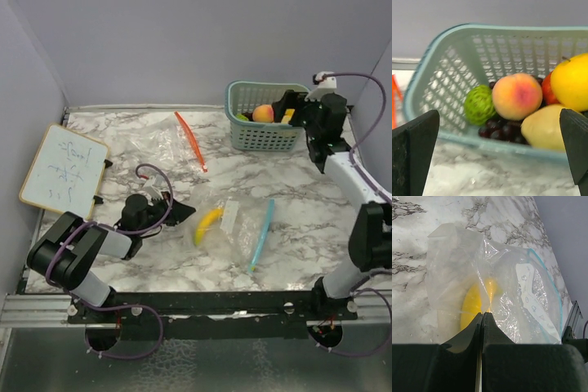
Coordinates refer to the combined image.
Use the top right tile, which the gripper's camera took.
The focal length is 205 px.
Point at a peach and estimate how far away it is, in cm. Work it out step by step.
Position in the image: (516, 96)
Edge pixels: (493, 103), (542, 90)
Size in pixels = √((542 − 493)² + (103 − 90)²) = 51 px
Actual size ≈ 7.9 cm
Distance = focal length × actual size ÷ size in pixels = 205 × 7.9 ÷ 51 = 31.8 cm
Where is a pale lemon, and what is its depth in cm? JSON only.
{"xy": [546, 127], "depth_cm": 26.6}
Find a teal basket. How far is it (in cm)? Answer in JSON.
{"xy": [435, 86], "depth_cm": 33.0}
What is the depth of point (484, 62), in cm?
40.3
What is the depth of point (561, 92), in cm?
27.5
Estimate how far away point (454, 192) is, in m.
0.370
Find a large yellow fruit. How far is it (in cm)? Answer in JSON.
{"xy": [580, 81], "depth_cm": 25.6}
